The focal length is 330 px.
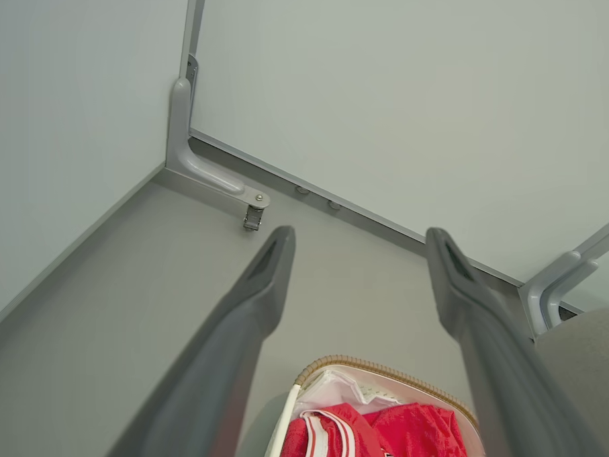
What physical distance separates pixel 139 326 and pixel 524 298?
0.863 meters

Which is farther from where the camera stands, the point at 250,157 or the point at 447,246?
the point at 250,157

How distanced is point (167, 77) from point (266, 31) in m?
0.189

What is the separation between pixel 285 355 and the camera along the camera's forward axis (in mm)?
572

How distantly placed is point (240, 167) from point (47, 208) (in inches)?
18.17

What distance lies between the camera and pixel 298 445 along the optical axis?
0.370 meters

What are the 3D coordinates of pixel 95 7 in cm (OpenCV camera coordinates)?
(-20.1, -21.3, 32.9)

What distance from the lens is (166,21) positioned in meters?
0.445

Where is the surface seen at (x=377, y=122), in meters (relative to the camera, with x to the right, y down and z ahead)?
(0.145, -0.209, 0.630)

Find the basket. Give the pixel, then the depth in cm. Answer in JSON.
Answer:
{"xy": [384, 371], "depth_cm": 44.3}

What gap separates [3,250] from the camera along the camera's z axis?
0.373 meters

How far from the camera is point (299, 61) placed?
592 mm

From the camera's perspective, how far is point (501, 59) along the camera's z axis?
1.645 feet

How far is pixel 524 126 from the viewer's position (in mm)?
561

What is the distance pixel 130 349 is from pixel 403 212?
583mm

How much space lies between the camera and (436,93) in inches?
22.23

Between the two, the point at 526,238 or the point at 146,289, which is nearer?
the point at 146,289

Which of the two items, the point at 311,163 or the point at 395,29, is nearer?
the point at 395,29
